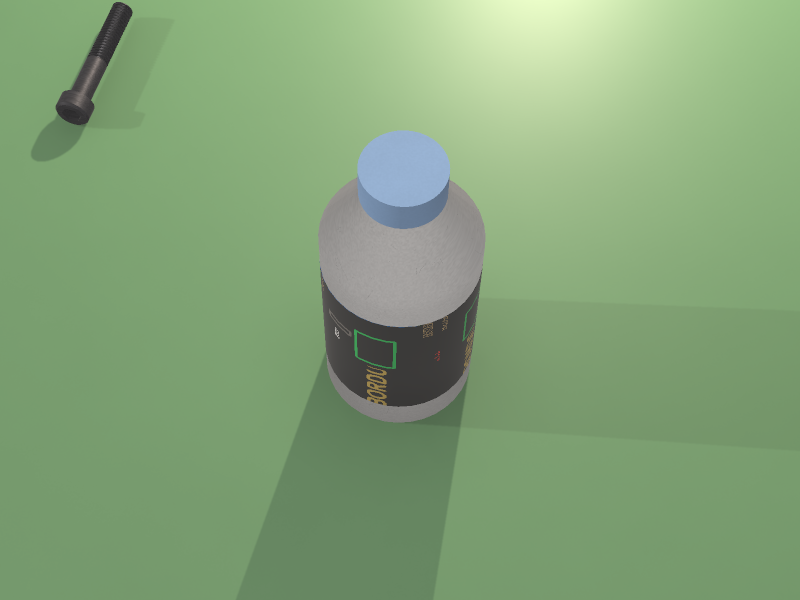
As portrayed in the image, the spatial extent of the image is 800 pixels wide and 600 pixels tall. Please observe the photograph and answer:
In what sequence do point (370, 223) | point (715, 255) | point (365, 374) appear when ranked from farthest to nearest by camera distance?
point (715, 255) → point (365, 374) → point (370, 223)

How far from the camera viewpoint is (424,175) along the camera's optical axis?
17.68 inches

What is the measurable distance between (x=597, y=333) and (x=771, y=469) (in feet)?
0.287

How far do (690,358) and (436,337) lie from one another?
0.128m

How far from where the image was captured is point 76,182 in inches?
23.88

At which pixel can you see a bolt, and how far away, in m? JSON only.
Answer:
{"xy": [94, 67], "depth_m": 0.622}

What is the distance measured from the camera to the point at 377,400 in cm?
53.7

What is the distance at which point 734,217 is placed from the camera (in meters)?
0.602

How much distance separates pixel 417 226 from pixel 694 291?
0.176 metres

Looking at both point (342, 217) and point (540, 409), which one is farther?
point (540, 409)

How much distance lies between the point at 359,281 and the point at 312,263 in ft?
0.393

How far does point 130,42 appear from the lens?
645 millimetres

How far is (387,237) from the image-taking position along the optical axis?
1.507ft

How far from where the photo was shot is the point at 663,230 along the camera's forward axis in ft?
1.963

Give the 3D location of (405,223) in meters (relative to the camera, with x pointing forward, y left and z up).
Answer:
(0.452, -0.002, 0.025)

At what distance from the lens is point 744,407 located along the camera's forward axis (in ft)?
1.830

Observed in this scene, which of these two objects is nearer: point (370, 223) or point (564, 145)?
point (370, 223)

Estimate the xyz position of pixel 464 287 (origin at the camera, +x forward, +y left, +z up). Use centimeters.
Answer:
(47.8, -2.2, 0.4)
